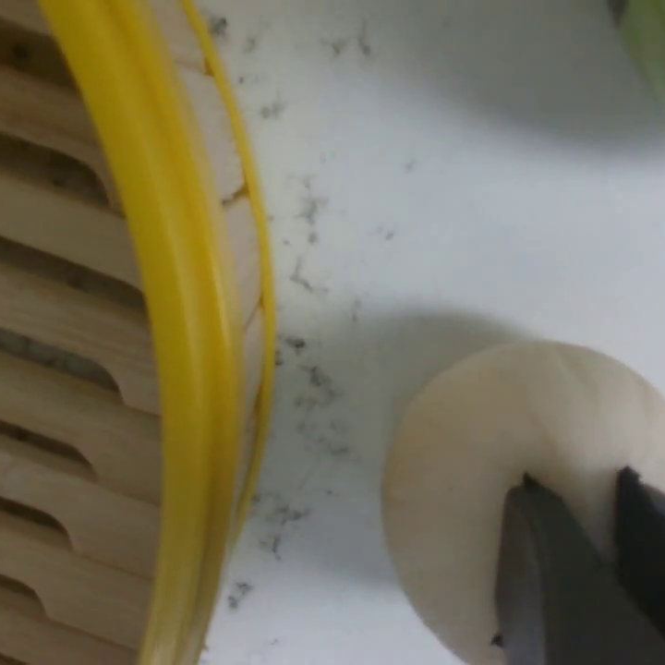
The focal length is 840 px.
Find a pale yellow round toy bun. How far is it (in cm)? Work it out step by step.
Pixel: (540, 409)
Endpoints: (399, 574), (646, 382)
Span in pixels = √((646 − 399)² + (574 − 382)²) = 313 px
Real span ≈ 4.7 cm
Depth = focal length × real span ÷ span in pixels = 840 × 4.7 ÷ 313 = 12.6 cm
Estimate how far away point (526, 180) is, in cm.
14.2
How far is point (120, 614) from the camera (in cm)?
14.1
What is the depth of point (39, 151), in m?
0.128
